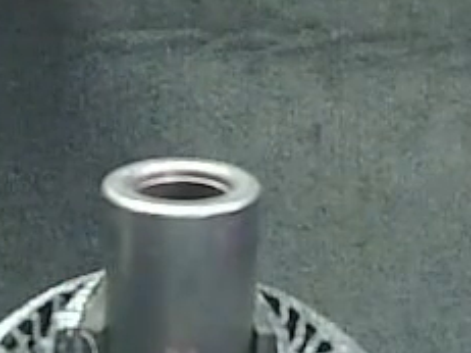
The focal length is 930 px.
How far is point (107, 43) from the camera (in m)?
0.30
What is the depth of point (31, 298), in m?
0.27
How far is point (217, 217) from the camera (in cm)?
11.1
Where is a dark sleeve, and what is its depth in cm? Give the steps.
Location: (180, 270)
Edge pixels: (107, 316), (253, 320)
Size in the image = √((253 − 107)² + (320 − 316)²) = 146 px
Actual size ≈ 1.9 cm
Depth = focal length × actual size / size in the image = 930 × 1.9 / 146 = 12.1 cm
